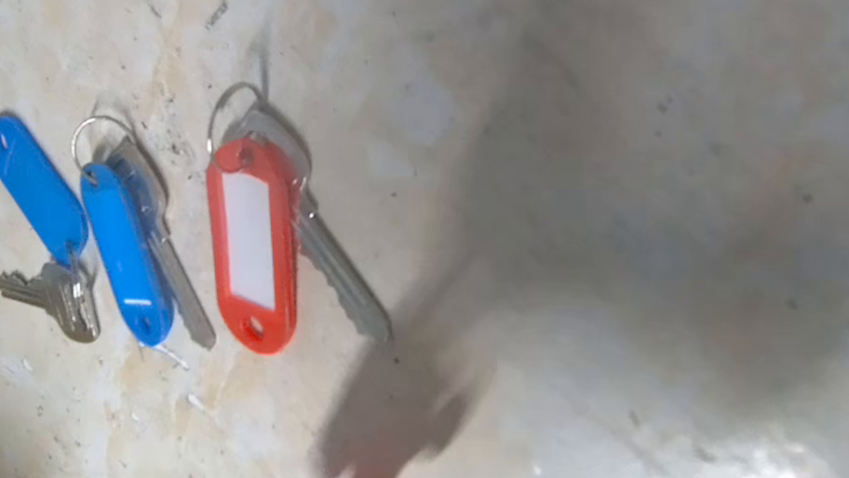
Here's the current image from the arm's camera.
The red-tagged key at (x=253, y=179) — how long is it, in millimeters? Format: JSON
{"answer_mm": 49}
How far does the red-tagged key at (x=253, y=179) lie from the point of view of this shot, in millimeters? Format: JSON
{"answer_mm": 135}
